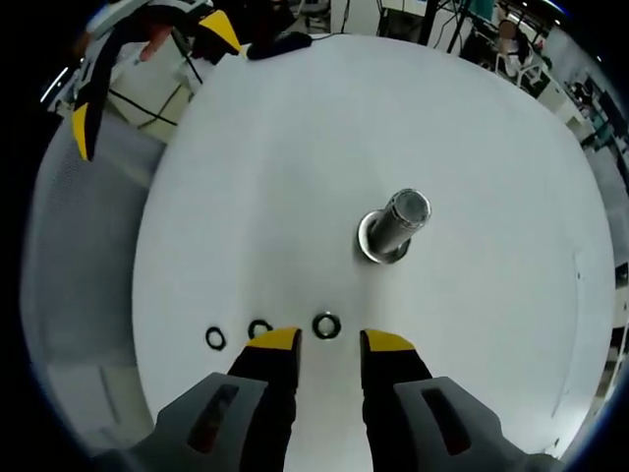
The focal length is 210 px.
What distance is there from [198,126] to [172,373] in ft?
0.853

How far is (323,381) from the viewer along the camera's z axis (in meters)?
0.121

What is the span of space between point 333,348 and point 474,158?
8.84 inches

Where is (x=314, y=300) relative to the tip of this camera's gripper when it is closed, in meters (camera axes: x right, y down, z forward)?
(-0.008, -0.022, 0.011)

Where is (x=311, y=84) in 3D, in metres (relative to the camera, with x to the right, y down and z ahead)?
(-0.012, -0.185, 0.196)

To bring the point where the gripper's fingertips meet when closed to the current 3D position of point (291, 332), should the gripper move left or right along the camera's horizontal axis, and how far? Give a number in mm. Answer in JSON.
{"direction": "left", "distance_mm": 19}

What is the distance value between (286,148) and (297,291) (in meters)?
0.120

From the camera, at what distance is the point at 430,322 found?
12.9 centimetres

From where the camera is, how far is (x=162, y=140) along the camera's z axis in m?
0.184

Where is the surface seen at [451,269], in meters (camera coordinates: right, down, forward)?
(0.100, 0.022, 0.138)

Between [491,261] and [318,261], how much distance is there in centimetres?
15.1

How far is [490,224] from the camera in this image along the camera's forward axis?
0.146 metres

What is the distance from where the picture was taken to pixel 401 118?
178 millimetres

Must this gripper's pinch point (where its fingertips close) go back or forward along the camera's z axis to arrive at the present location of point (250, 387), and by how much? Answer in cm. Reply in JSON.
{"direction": "back", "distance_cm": 7.0}

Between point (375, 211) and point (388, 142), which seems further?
point (388, 142)

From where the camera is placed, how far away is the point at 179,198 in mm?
162

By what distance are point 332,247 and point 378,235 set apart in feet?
0.140

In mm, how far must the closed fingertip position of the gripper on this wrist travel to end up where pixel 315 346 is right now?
13

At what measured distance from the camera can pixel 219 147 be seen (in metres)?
0.174

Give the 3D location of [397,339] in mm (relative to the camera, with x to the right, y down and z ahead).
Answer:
(36, 47, 86)

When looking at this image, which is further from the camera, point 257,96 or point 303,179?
point 257,96

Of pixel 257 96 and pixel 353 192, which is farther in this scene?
pixel 257 96

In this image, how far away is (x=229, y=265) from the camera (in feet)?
0.474

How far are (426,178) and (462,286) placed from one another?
0.095 m

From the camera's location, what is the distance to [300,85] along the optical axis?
7.71 inches
